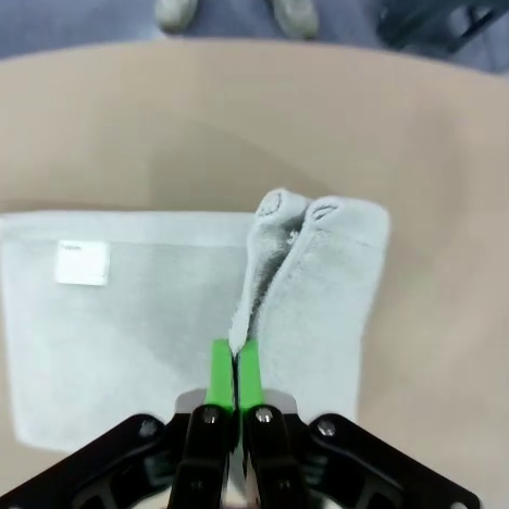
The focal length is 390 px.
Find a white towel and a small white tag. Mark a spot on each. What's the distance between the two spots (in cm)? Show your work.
White towel: pixel (137, 313), depth ≈ 24.5 cm
Small white tag: pixel (82, 262), depth ≈ 23.7 cm
Offset in the image plane ≈ 4.7 cm
Depth offset = 24.5 - 23.7 = 0.8 cm
Total distance = sqrt(offset in the image plane^2 + depth offset^2) = sqrt(4.7^2 + 0.8^2) = 4.8 cm
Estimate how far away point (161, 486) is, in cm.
9.6
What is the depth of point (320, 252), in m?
0.163
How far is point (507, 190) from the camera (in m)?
0.241
